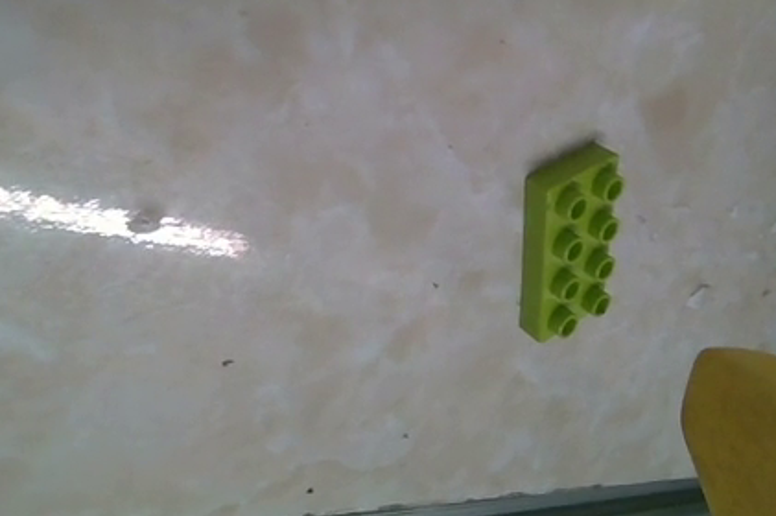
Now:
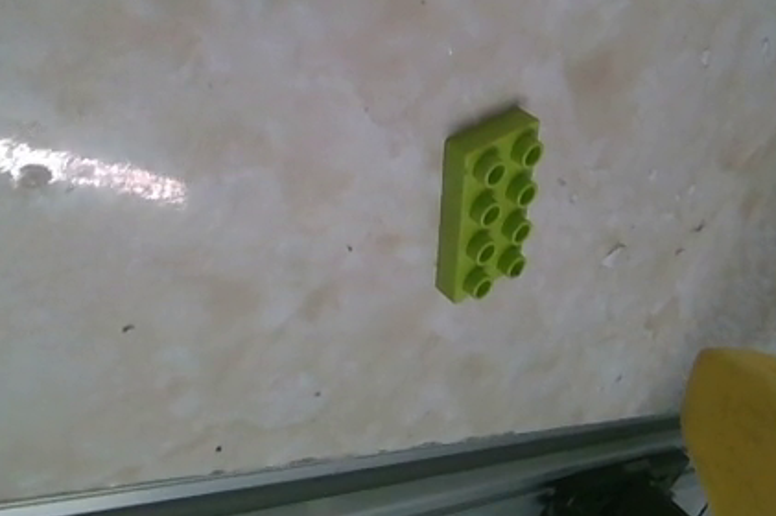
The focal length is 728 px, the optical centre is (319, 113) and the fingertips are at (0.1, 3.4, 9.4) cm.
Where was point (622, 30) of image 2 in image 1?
[695, 64]
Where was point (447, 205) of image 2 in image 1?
[529, 242]
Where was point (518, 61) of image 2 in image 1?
[595, 97]
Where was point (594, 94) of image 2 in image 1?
[670, 129]
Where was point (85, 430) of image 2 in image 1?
[186, 465]
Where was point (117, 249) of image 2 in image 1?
[218, 283]
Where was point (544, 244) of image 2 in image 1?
[627, 282]
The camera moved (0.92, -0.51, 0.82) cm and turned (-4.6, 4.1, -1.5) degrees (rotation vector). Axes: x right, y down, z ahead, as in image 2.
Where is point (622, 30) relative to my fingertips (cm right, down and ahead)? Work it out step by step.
Match in image 1: (695, 64)
Lens distortion: small, but the parallax is too slight for a reliable depth
Depth ≈ 24.8 cm
Right of the camera = (x - centre x) · depth / focal length = (622 - 319) · 24.8 / 728 = 10.3 cm
Down from the camera = (y - centre y) · depth / focal length = (30 - 113) · 24.8 / 728 = -2.8 cm
Offset = (right, down, depth) - fingertips = (10.3, -2.8, 24.8) - (0.1, 3.4, 9.4) = (10.2, -6.2, 15.4) cm
Between the fingers? no
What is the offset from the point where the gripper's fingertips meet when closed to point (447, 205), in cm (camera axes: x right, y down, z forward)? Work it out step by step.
Match in image 1: (529, 242)
Lens distortion: small, but the parallax is too slight for a reliable depth
Depth ≈ 22.9 cm
Right of the camera = (x - centre x) · depth / focal length = (447 - 319) · 22.9 / 728 = 4.0 cm
Down from the camera = (y - centre y) · depth / focal length = (205 - 113) · 22.9 / 728 = 2.9 cm
Offset = (right, down, depth) - fingertips = (4.0, 2.9, 22.9) - (0.1, 3.4, 9.4) = (3.9, -0.5, 13.5) cm
Between the fingers? no
